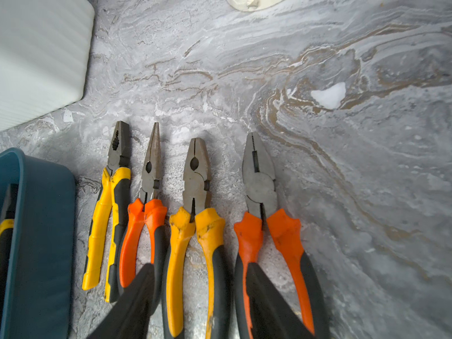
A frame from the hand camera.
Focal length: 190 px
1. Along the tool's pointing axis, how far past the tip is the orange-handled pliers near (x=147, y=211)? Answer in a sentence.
For the fingertips to be even with the orange-handled pliers near (x=147, y=211), the arm must advance 0.075m.
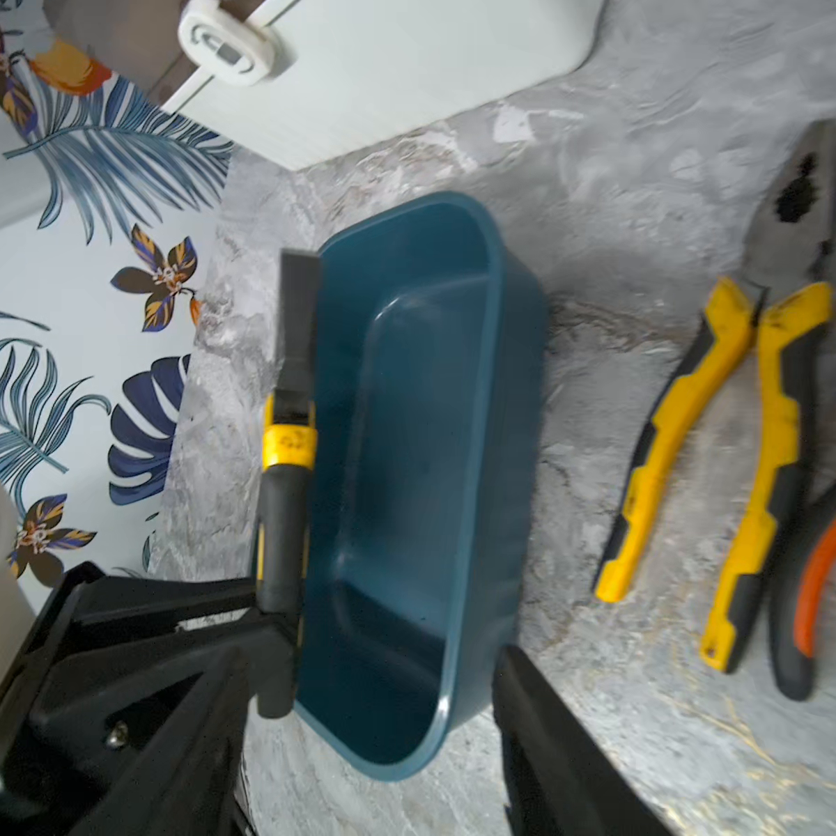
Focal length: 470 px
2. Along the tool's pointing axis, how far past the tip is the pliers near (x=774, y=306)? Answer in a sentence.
For the fingertips to be even with the pliers near (x=774, y=306), the arm must advance 0.094m.
